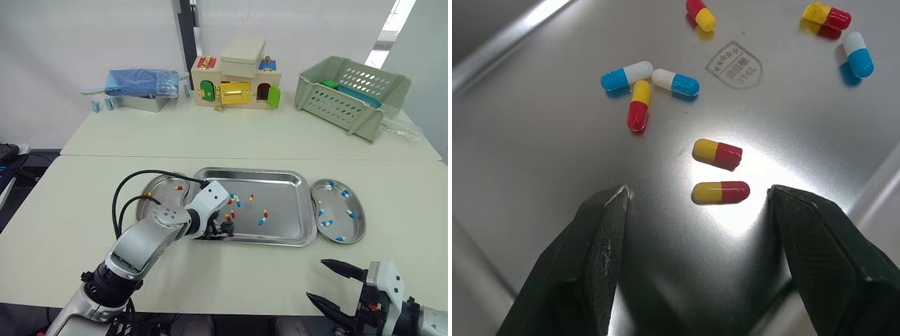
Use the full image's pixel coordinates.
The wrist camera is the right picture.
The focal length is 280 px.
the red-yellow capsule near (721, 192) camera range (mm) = 102
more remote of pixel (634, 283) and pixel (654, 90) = pixel (654, 90)
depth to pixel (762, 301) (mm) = 93
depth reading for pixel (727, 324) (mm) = 91
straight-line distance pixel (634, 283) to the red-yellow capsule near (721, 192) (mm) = 45
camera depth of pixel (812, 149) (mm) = 110
